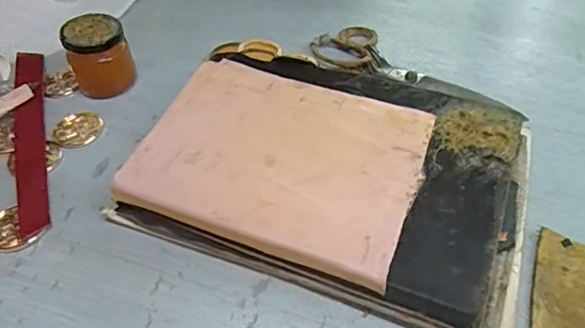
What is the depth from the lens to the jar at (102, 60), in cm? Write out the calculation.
Opposite edges: (85, 14), (113, 97)
Actual size across the view ≈ 9.0 cm
Size in the image = √((113 - 85)² + (97 - 14)²) = 88 px
Focal length ≈ 500 px
Depth = focal length × actual size / size in the image = 500 × 9.0 / 88 = 51.1 cm
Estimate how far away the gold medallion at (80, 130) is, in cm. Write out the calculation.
Opposite edges: (51, 136), (104, 123)
Actual size across the view ≈ 5.4 cm
Size in the image = √((104 - 51)² + (136 - 123)²) = 55 px
Depth = focal length × actual size / size in the image = 500 × 5.4 / 55 = 49.1 cm
